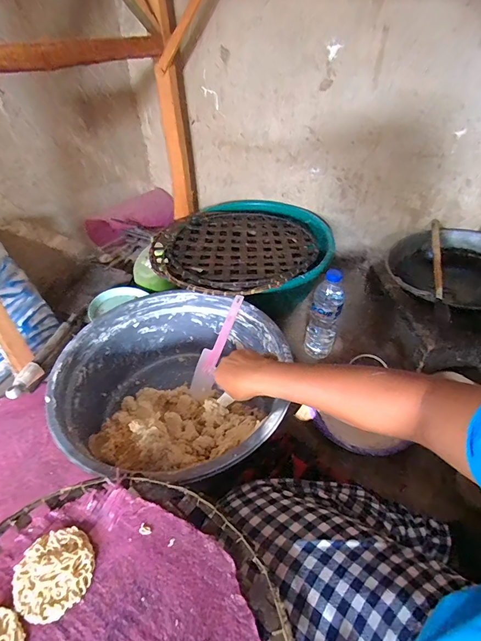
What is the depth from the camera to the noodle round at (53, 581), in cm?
36.7
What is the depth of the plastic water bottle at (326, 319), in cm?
79.5
